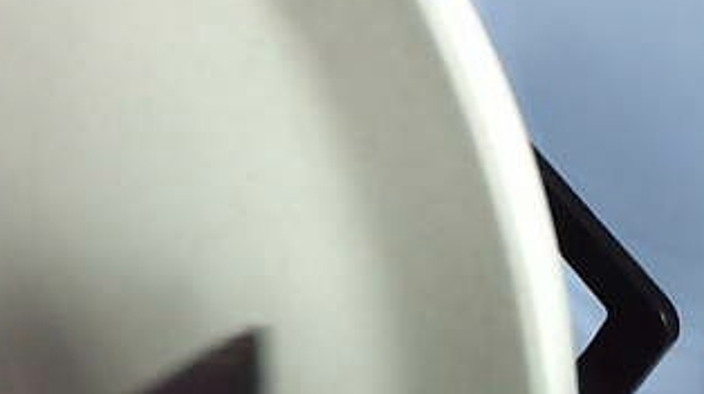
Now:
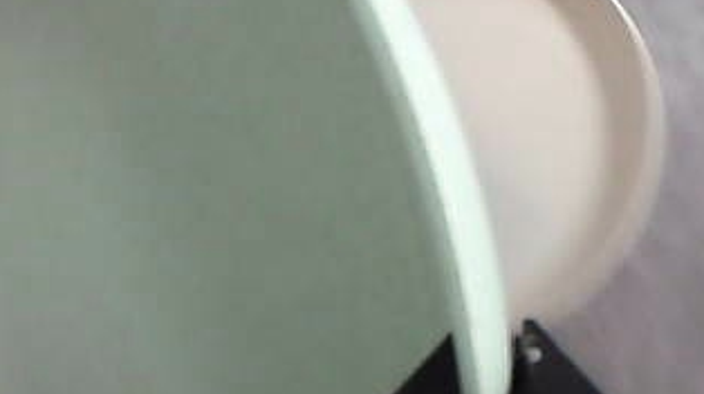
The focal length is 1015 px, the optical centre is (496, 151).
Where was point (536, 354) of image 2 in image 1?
on the gripper
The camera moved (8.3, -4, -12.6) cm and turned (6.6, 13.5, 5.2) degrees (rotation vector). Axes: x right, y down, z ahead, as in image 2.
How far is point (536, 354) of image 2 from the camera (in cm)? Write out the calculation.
In image 1: it moves with the camera, so can't triangulate
Depth ≈ 11.9 cm
